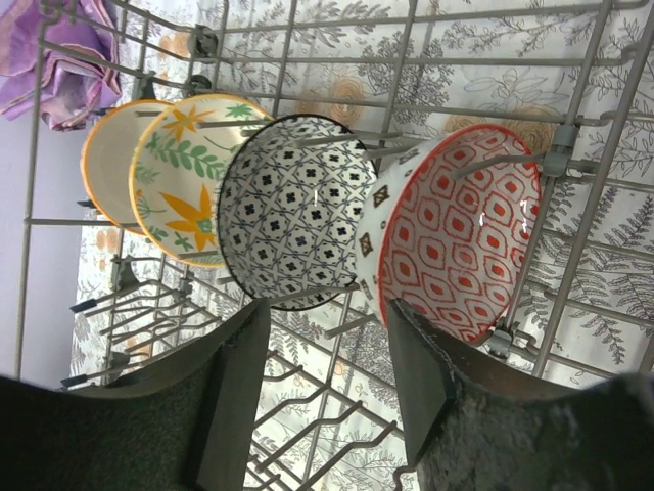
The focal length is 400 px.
### Is the bowl seen at column 473, row 239 positioned less than 20 cm from the arm's fingertips? Write 1 for yes and 0 for no.
1

